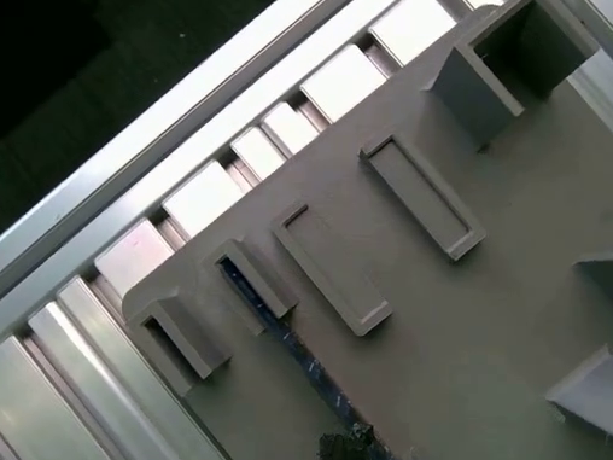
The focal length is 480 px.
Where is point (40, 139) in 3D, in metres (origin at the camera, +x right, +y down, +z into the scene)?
(-0.590, -0.201, 1.071)

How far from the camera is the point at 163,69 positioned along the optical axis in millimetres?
1073

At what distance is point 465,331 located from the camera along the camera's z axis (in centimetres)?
19.2

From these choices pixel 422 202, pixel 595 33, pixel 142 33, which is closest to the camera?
pixel 422 202

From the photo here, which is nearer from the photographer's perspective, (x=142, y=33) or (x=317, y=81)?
(x=317, y=81)

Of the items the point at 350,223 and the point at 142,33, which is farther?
the point at 142,33

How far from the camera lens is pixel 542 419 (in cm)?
18.8

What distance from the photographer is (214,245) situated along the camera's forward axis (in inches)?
7.93

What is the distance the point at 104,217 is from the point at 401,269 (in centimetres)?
13.1

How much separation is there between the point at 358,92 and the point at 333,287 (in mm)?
86

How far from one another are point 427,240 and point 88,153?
1.03 metres

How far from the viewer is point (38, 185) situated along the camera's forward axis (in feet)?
3.48

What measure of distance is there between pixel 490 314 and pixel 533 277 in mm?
23

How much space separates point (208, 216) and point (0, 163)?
1082 millimetres

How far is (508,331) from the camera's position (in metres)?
0.19

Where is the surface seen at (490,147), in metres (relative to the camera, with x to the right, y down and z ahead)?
(0.076, -0.034, 0.198)

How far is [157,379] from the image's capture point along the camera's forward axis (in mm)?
204

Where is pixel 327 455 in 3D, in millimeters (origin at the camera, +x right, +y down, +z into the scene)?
(7, 70, 144)

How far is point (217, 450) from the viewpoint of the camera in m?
0.20

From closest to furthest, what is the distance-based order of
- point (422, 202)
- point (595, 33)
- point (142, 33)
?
1. point (422, 202)
2. point (595, 33)
3. point (142, 33)

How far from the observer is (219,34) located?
107.3 centimetres

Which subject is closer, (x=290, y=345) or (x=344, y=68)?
(x=290, y=345)

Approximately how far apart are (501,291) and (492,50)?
96 mm
